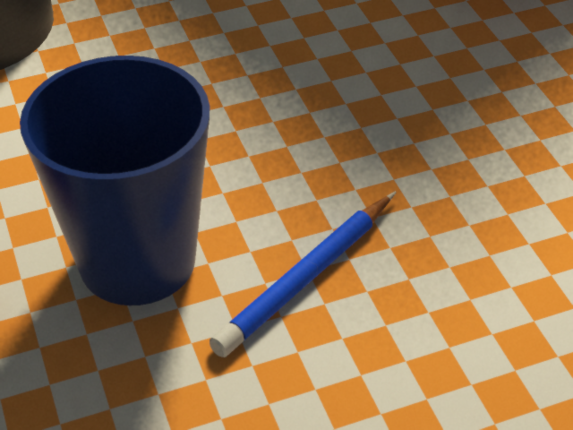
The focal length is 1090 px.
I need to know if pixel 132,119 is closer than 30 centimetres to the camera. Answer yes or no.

No.

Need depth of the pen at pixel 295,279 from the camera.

48.4 centimetres.

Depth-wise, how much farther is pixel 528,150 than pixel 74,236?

10.2 centimetres.

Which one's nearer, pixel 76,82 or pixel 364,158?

Pixel 76,82.

